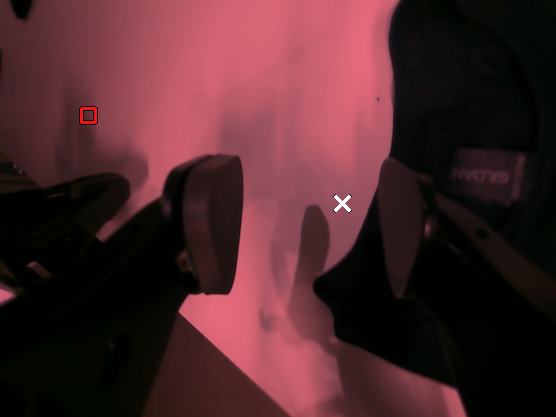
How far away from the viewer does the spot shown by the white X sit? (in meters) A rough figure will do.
About 0.22m from the camera.

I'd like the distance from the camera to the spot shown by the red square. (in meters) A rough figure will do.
Estimated at 0.41m.

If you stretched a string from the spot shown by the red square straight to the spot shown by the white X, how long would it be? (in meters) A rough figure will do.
About 0.35m apart.

